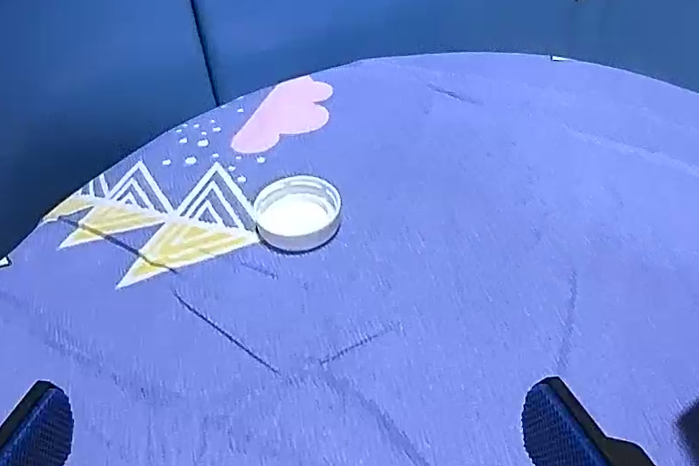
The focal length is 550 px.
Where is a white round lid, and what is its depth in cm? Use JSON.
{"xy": [298, 216], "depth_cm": 25.3}
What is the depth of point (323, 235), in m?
0.25
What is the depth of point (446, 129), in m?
0.30
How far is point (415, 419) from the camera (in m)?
0.18
